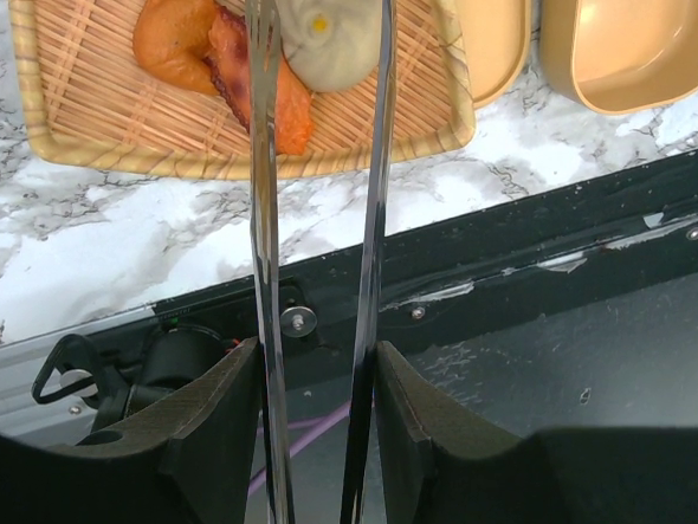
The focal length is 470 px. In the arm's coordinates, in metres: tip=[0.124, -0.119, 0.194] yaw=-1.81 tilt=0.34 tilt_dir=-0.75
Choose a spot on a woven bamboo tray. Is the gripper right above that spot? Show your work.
Woven bamboo tray: at (96, 111)
Going straight down, the gripper lands at: (280, 164)
Offset right in the image ~ -0.096 m
Offset up in the image ~ 0.043 m
Image right, in the arm's axes = (cos(yaw), sin(yaw)) = (cos(-1.81), sin(-1.81)) = (-0.237, -0.972)
Image up, in the arm's axes = (-sin(yaw), cos(yaw)) = (0.972, -0.237)
Move = offset right * image right + offset up * image up = -0.096 * (-0.237, -0.972) + 0.043 * (0.972, -0.237) = (0.065, 0.083) m
Target = tip + move = (0.124, -0.119) + (0.065, 0.083) = (0.189, -0.036) m
Distance to move = sqrt(0.065**2 + 0.083**2) = 0.105 m
Lined up (within 0.02 m)? 0.105 >= 0.02, so no
